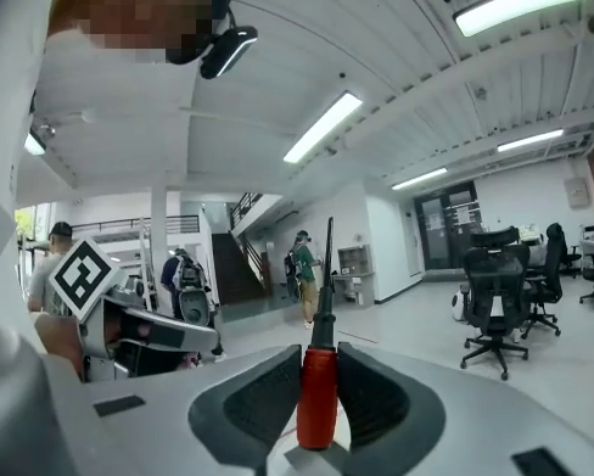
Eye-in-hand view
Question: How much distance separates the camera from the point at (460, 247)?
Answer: Depth: 352.9 cm.

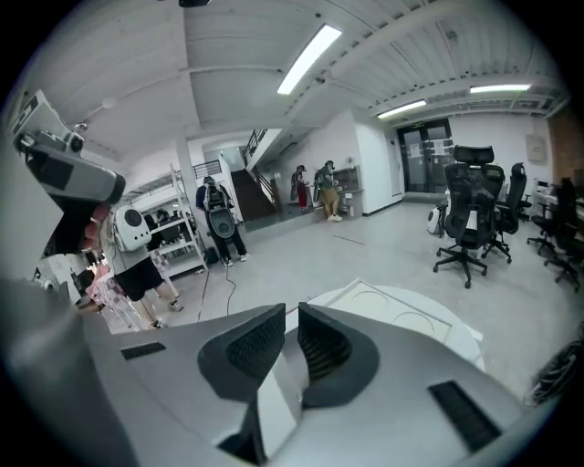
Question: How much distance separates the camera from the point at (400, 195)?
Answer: Depth: 367.2 cm.

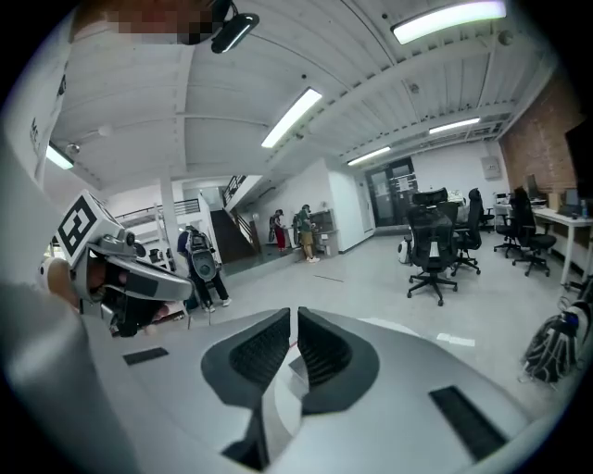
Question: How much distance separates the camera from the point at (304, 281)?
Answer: Depth: 247.6 cm.

